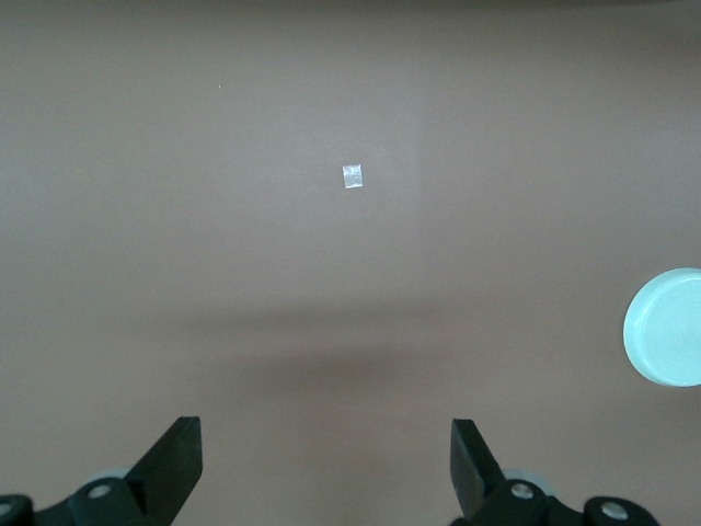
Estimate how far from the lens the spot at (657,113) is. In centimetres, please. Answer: 59.2 centimetres
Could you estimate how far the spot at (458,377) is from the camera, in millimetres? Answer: 618 millimetres
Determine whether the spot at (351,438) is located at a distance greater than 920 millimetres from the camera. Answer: No
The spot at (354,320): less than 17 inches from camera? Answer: No
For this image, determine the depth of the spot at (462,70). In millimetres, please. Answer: 572 millimetres
